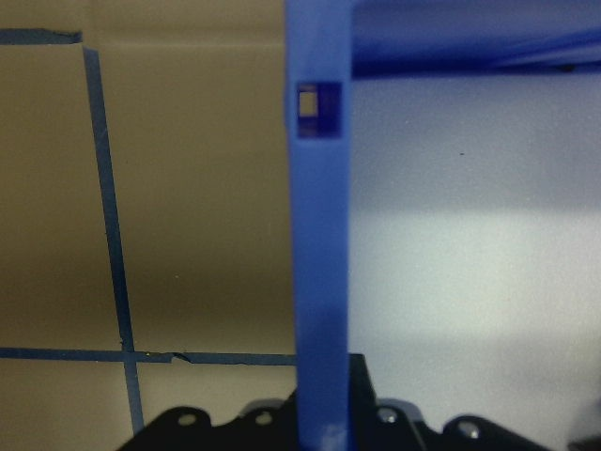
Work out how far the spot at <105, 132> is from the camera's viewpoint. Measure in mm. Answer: About 302 millimeters
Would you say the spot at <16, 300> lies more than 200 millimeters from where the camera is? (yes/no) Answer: Yes
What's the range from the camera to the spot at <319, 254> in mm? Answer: About 91 millimeters
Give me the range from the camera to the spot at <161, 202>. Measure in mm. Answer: About 314 millimeters
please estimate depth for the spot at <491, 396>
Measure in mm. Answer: About 308 millimeters
